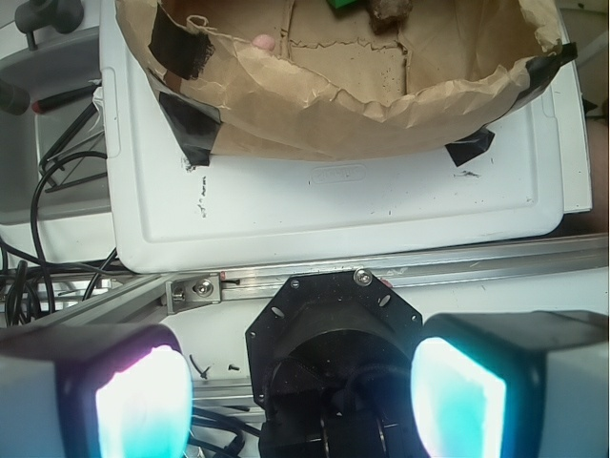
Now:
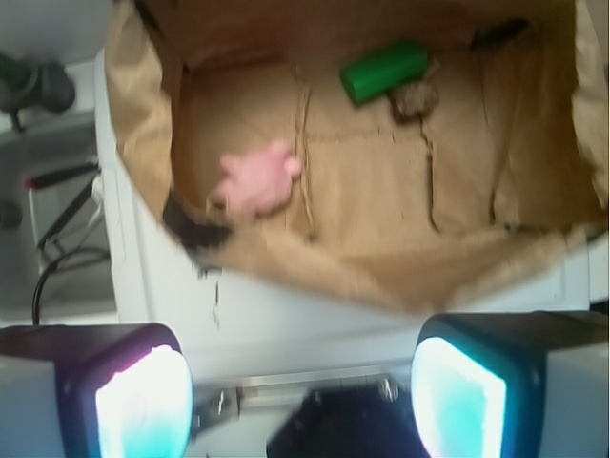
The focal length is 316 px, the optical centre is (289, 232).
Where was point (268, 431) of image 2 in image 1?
[247, 324]
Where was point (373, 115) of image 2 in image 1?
[353, 27]
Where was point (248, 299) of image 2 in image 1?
[233, 191]
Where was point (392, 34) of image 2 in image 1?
out of view
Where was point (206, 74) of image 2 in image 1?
out of view
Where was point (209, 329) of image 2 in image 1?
[195, 220]
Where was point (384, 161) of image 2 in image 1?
[363, 67]
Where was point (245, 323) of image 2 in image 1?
[230, 215]
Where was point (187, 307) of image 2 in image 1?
[176, 199]
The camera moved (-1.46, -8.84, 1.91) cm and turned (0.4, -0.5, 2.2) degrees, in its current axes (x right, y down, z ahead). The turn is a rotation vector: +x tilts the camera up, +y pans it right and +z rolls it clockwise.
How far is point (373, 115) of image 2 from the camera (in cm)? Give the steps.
Match in image 1: (353, 27)
Lens distortion: too large to triangulate
Depth ≈ 24.9 cm
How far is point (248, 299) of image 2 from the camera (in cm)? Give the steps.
Match in image 1: (233, 191)
Lens distortion: small
Corrected for the turn = (233, 191) rotated by (-0.4, 0.5, -2.2) degrees = (234, 195)
Shift in y = 195 - 299 = -104 px
Pixels from centre = 195 - 232 = -37 px
Depth = (focal length × move down - pixels from centre × move ahead) / shift = (316 × (-8.84) - (-37) × 1.91) / (-104) = (-2793.44 - (-70.67)) / (-104) = -2722.77 / (-104) = 26.2 cm
